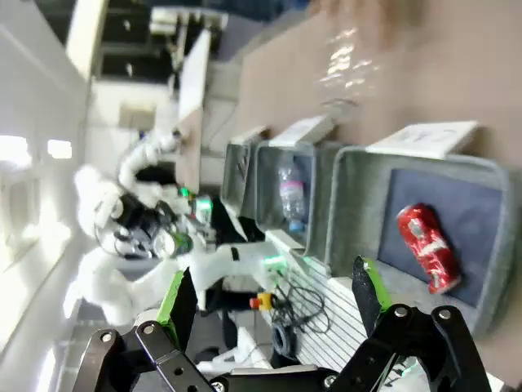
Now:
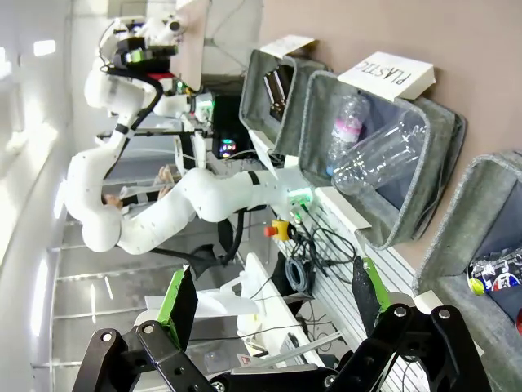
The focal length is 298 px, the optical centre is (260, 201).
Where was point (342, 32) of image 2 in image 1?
[283, 117]
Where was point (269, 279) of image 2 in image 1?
[256, 347]
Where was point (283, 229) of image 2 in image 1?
[266, 300]
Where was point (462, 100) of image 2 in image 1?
[352, 135]
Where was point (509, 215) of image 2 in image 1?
[398, 199]
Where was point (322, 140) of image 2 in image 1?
[274, 199]
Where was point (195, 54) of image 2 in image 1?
[193, 161]
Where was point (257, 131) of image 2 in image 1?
[231, 205]
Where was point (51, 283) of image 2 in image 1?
[57, 374]
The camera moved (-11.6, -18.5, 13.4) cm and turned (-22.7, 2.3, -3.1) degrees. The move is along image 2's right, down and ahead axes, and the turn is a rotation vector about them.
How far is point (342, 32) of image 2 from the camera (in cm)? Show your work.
Match in image 1: (283, 117)
Lens distortion: too large to triangulate
Depth by eye: about 54.9 cm
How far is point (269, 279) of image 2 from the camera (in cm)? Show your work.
Match in image 1: (256, 347)
Lens distortion: too large to triangulate
Depth by eye: about 110.5 cm
